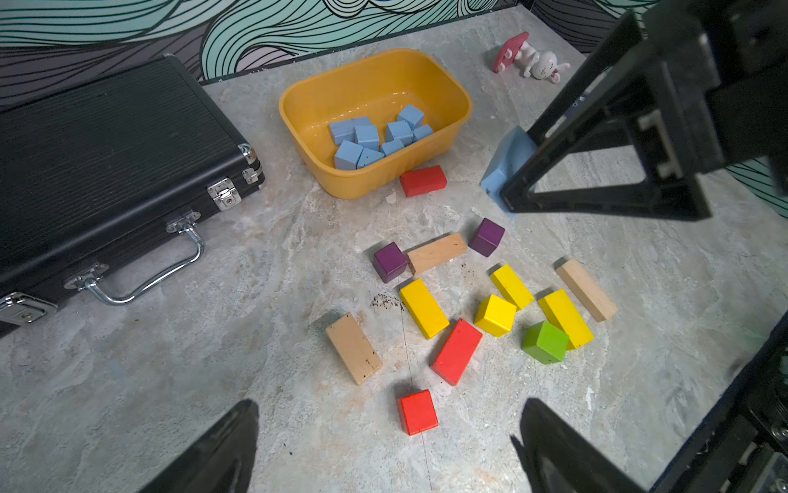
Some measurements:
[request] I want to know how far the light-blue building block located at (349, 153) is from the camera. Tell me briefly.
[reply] 36.8 cm, roughly.
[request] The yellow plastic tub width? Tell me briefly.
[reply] My estimate is 17.2 cm.
